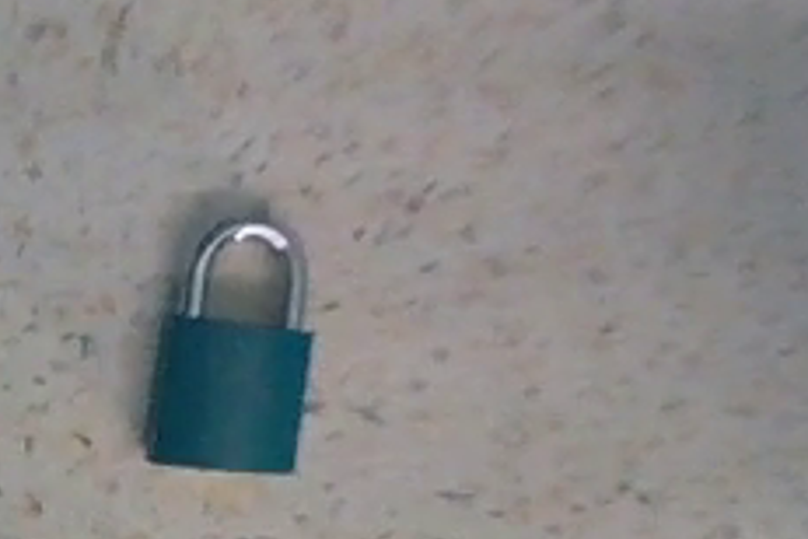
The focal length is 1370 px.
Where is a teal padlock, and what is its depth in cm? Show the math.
Position in the image: (225, 400)
Edge pixels: (217, 471), (249, 221)
Apparent size = sqrt((249 - 217)**2 + (471 - 221)**2) = 252 px
Real size ~ 4.3 cm
Depth = focal length * real size / apparent size = 1370 * 4.3 / 252 = 23.4 cm
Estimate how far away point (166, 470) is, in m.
0.227
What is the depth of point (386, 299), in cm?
24.8
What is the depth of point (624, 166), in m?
0.276
